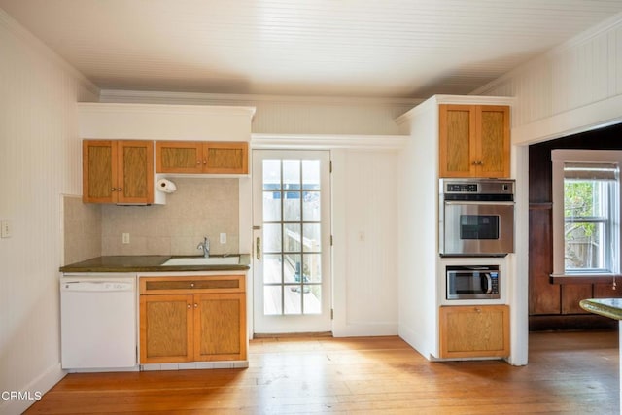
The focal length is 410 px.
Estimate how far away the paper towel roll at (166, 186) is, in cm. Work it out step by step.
Edge pixels: (156, 186), (176, 186)
Physical span ≈ 17.7 cm
Span in pixels = 176 - 156 = 20 px
Depth = focal length · physical span / span in pixels = 410 · 17.7 / 20 = 362.9 cm
